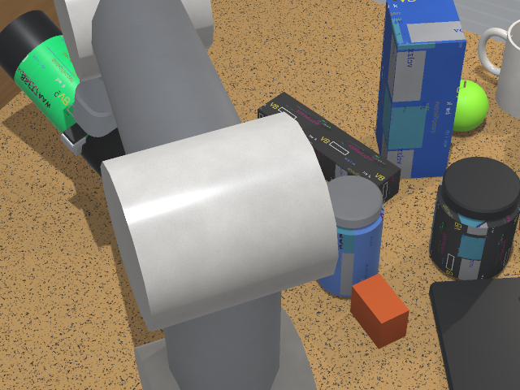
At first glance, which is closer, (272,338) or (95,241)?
(272,338)

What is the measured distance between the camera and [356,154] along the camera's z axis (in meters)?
1.12

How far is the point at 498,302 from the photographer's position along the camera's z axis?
1009 millimetres

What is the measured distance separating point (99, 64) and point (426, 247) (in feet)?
1.47

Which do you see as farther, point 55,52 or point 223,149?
point 55,52

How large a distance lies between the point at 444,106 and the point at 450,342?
254 mm

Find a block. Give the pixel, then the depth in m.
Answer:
(379, 310), 0.968 m

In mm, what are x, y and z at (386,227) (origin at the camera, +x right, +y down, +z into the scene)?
(138, 36, 1097)

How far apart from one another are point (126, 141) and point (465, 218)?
1.371 ft

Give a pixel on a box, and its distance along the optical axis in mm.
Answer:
[419,84], 1044 mm

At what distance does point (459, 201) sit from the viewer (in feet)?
3.20

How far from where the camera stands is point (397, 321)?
3.185 feet

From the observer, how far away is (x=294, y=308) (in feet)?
3.36

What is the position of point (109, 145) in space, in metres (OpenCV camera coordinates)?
(-0.157, -0.051, 1.050)

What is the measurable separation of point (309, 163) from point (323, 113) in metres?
0.65

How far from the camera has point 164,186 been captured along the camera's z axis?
0.57 m

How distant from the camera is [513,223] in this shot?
993 mm

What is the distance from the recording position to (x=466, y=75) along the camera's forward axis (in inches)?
49.93

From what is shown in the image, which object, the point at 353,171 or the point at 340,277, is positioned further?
the point at 353,171
